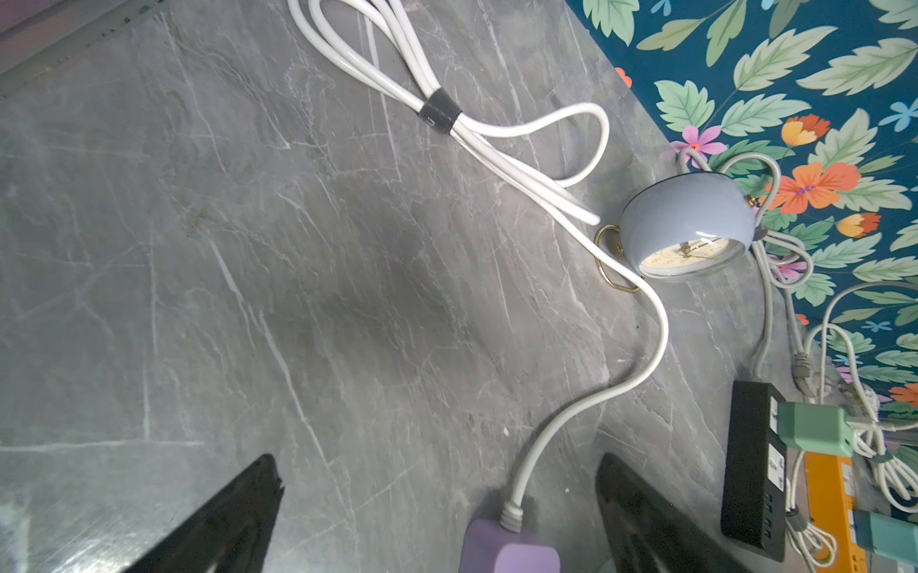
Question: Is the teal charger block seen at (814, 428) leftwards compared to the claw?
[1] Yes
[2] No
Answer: [2] No

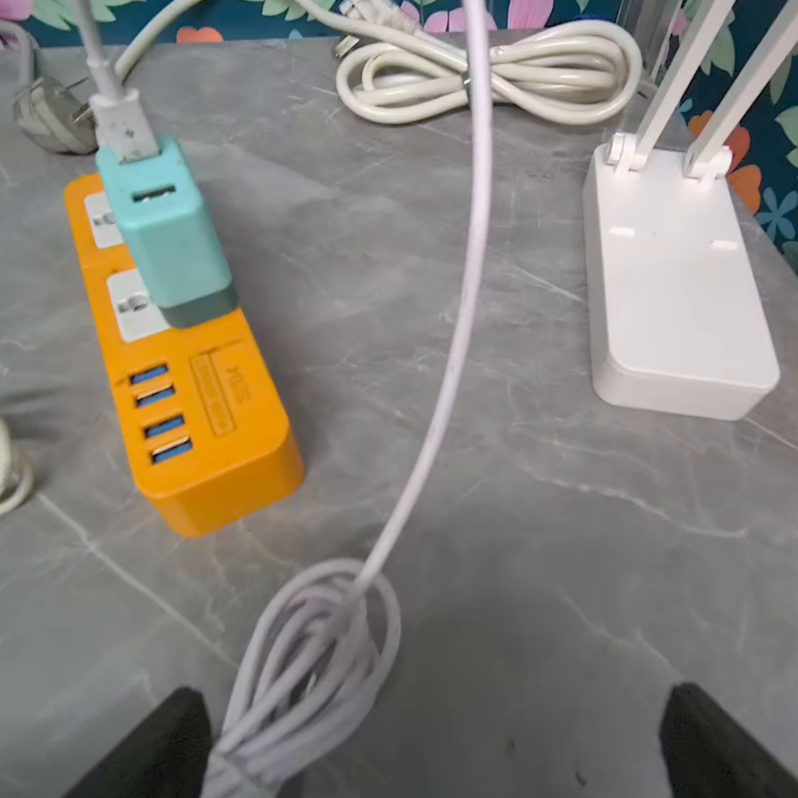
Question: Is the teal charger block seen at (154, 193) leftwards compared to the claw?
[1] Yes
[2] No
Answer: [1] Yes

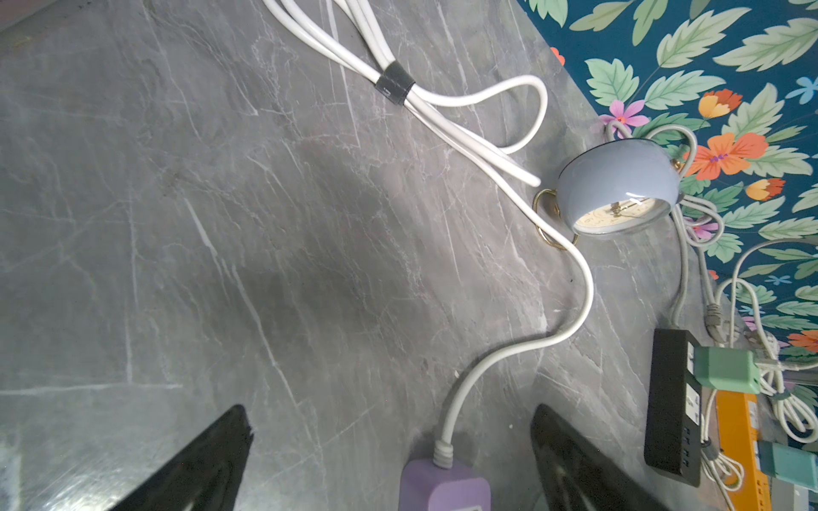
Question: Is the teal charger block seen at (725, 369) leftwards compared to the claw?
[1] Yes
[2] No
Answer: [2] No

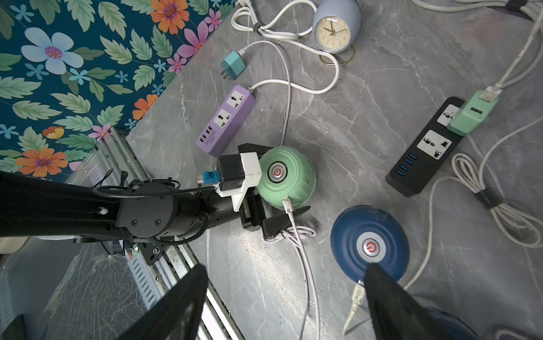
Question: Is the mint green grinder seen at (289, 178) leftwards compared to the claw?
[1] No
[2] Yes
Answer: [1] No

